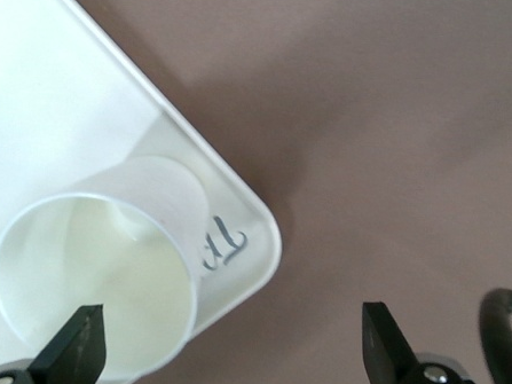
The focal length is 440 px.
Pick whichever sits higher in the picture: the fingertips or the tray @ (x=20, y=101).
the tray @ (x=20, y=101)
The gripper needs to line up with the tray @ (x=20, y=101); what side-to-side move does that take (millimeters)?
left 110
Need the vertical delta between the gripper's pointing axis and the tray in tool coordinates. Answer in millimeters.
up 77
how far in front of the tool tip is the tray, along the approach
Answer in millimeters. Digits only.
67
